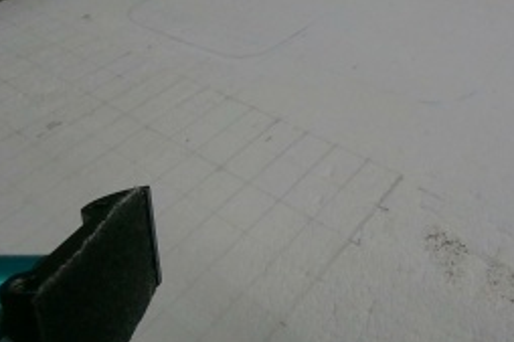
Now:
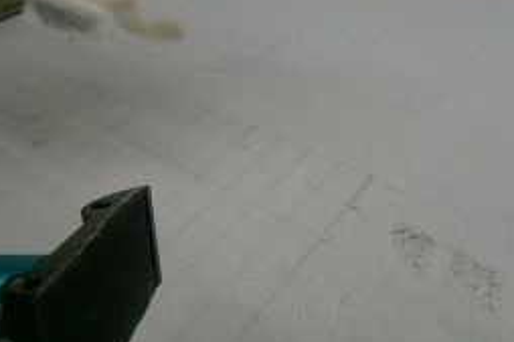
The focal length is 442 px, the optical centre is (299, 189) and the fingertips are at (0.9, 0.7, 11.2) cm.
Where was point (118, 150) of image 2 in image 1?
[135, 136]
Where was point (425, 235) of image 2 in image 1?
[460, 242]
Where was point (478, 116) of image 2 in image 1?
[513, 116]
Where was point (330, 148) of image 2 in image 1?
[358, 144]
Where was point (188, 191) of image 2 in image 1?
[209, 183]
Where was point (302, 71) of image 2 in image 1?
[328, 61]
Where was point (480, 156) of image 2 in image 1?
out of view
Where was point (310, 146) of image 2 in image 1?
[337, 141]
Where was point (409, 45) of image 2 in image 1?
[440, 38]
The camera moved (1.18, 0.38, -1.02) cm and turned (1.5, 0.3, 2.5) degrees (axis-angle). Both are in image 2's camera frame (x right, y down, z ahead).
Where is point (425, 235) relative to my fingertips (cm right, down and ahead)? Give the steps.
Same point in image 1: (460, 242)
Lens distortion: small
Corrected for the turn = (460, 242) rotated by (-1.5, -0.3, -2.5) degrees = (460, 247)
Disparity in x = 460 - 425 = 35 px
Pixels from centre = 460 - 299 = 161 px
Depth = (focal length * move right - pixels from centre * move ahead) / disparity = (442 * 1.18 - 161 * (-1.02)) / 35 = (521.56 - (-164.22)) / 35 = 685.78 / 35 = 19.6 cm
Right of the camera = (x - centre x) * depth / focal length = (425 - 299) * 19.6 / 442 = 5.6 cm
Down from the camera = (y - centre y) * depth / focal length = (235 - 189) * 19.6 / 442 = 2.0 cm
Offset = (right, down, depth) - fingertips = (5.6, 2.0, 19.6) - (0.9, 0.7, 11.2) = (4.7, 1.3, 8.4) cm
Between the fingers? no
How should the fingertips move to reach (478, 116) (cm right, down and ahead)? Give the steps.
Same point in image 1: (513, 116)
Lens distortion: small
Corrected for the turn = (513, 116) rotated by (-1.5, -0.3, -2.5) degrees = (506, 119)
Disparity in x = 506 - 478 = 28 px
Pixels from centre = 506 - 299 = 207 px
Depth = (focal length * move right - pixels from centre * move ahead) / disparity = (442 * 1.18 - 207 * (-1.02)) / 28 = (521.56 - (-211.14)) / 28 = 732.7 / 28 = 26.2 cm
Right of the camera = (x - centre x) * depth / focal length = (478 - 299) * 26.2 / 442 = 10.6 cm
Down from the camera = (y - centre y) * depth / focal length = (116 - 189) * 26.2 / 442 = -4.3 cm
Offset = (right, down, depth) - fingertips = (10.6, -4.3, 26.2) - (0.9, 0.7, 11.2) = (9.7, -5.0, 15.0) cm
Between the fingers? no
